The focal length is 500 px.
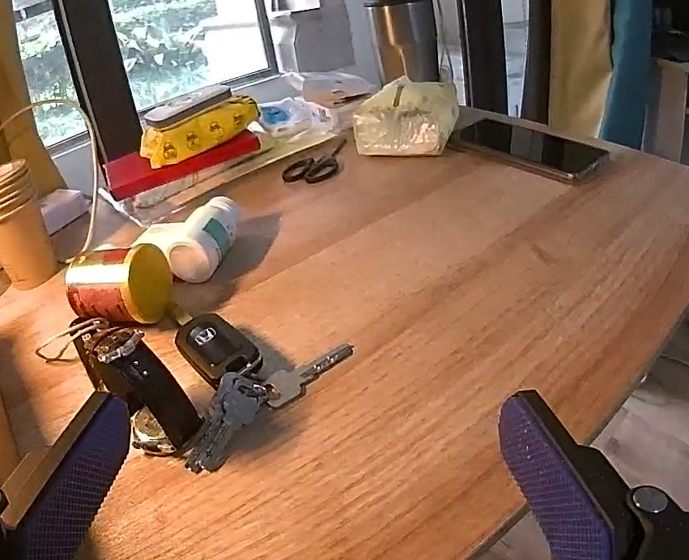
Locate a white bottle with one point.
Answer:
(201,231)

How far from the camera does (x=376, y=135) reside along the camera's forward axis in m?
0.503

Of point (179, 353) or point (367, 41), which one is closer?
point (179, 353)

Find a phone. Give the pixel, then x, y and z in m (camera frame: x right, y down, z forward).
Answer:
[533,146], at (0.189, -0.130, 0.459)

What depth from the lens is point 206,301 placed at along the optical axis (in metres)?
0.359

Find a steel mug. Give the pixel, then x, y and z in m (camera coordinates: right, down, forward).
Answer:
[403, 32], at (0.074, -0.293, 0.541)

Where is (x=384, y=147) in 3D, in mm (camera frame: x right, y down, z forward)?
(42, -137, 507)

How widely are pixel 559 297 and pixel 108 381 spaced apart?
27.0cm

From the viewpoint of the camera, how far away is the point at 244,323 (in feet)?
1.081

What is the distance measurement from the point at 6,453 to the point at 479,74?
3.756 ft

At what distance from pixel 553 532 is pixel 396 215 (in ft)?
1.145

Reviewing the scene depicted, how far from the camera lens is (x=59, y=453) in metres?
0.081

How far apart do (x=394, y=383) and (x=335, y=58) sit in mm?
2337

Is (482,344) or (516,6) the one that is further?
(516,6)

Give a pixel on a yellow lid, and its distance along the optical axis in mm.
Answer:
(149, 283), 332 mm

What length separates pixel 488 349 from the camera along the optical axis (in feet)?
0.895

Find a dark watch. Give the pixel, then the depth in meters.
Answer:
(140, 385), 0.224 meters

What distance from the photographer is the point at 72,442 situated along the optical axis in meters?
0.085

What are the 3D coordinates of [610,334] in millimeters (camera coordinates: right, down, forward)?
(155, 33, 261)

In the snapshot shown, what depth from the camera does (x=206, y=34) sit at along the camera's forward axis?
2.236 m

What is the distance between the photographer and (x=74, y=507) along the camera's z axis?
7.9cm

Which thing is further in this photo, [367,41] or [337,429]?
[367,41]
